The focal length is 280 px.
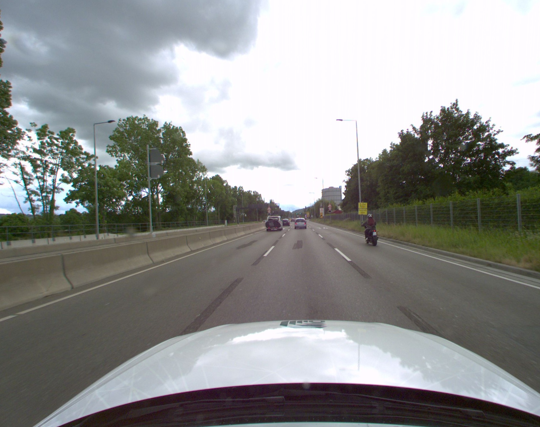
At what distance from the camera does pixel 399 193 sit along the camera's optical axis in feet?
119

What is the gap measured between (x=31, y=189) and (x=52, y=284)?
30.3 m

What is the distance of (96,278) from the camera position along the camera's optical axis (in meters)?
7.60

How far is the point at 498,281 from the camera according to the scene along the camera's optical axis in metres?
5.73

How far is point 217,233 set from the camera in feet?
61.8

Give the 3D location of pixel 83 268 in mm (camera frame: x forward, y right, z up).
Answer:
(7449, -4601, -1364)

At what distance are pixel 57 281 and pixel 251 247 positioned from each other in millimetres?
9301

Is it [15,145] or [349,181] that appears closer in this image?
[15,145]

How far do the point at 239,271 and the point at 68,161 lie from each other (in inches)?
1187

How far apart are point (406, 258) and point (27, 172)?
3560 cm

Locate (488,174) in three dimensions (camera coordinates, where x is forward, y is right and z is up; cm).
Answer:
(3153, 2720, 477)

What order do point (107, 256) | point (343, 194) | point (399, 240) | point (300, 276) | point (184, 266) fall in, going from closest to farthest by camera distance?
point (300, 276), point (107, 256), point (184, 266), point (399, 240), point (343, 194)

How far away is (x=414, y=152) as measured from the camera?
31.6 m

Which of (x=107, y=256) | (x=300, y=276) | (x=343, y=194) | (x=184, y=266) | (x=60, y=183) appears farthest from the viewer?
(x=343, y=194)

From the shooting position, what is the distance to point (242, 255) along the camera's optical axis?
11860 mm

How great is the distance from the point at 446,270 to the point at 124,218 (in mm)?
48431

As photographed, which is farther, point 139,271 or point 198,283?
point 139,271

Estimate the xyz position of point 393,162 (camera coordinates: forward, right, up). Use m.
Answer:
(39.07, 18.33, 7.51)

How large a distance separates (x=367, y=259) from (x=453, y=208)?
1138 centimetres

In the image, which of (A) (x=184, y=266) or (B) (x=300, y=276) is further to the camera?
(A) (x=184, y=266)

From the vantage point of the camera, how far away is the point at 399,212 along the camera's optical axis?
2643 cm

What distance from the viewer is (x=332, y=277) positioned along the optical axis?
681cm

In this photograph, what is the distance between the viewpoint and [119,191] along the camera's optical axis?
133 ft
